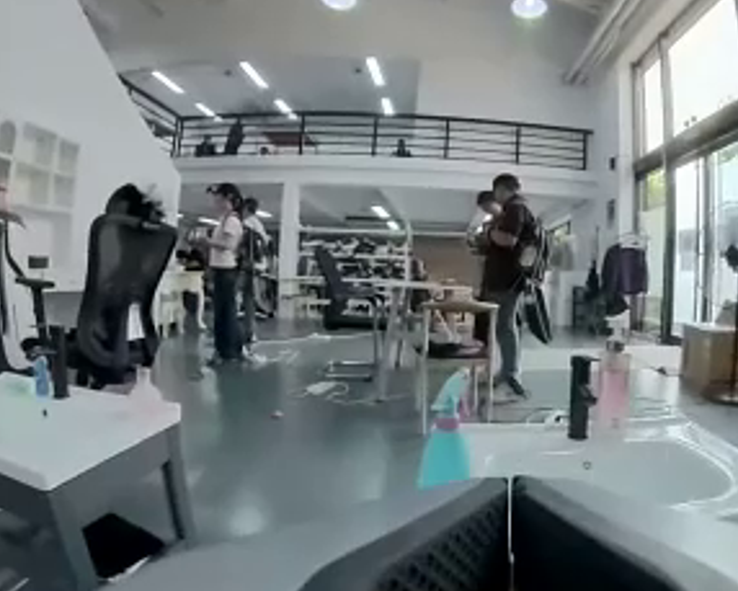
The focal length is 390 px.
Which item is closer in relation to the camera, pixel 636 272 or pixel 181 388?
pixel 181 388

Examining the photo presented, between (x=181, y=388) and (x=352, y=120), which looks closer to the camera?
(x=181, y=388)

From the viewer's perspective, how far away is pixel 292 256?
23.356 ft

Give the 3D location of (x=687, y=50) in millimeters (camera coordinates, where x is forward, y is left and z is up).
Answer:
(3427, -3892, 3360)

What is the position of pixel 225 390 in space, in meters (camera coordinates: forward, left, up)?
(2.896, 1.043, -0.671)

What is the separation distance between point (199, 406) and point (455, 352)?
168.0cm

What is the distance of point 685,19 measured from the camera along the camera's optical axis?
10.917 feet

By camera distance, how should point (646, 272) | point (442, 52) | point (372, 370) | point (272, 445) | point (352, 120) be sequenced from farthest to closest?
point (352, 120)
point (442, 52)
point (646, 272)
point (372, 370)
point (272, 445)

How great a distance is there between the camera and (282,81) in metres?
8.290

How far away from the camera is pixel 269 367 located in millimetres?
3560

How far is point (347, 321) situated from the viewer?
10.332 ft

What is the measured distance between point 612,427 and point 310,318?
643.8 centimetres

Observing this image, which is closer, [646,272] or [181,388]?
[181,388]

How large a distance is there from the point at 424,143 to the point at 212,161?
3.841 m

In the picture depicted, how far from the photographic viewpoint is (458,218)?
284.02 inches

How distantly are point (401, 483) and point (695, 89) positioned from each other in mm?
5428

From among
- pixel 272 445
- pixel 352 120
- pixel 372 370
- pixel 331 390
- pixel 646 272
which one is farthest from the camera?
pixel 352 120

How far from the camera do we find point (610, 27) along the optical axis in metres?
4.457

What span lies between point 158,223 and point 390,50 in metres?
6.490

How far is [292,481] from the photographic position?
5.341 ft

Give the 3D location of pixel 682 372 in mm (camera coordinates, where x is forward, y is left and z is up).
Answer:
(2632, -2670, -726)

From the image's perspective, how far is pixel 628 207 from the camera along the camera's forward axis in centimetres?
508.8

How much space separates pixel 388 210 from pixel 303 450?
6.084m
